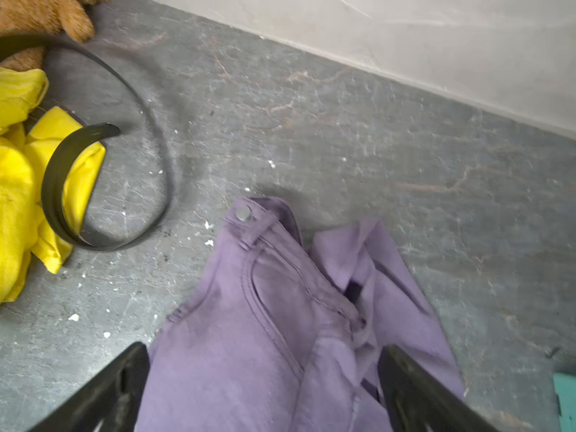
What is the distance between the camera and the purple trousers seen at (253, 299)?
approximately 24.9 cm
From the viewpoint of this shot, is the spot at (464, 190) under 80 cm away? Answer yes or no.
yes
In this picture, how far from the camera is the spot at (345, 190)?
approximately 35.2 cm
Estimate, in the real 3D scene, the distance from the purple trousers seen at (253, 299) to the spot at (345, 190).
approximately 19.3 cm
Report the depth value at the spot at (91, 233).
approximately 32.5 cm
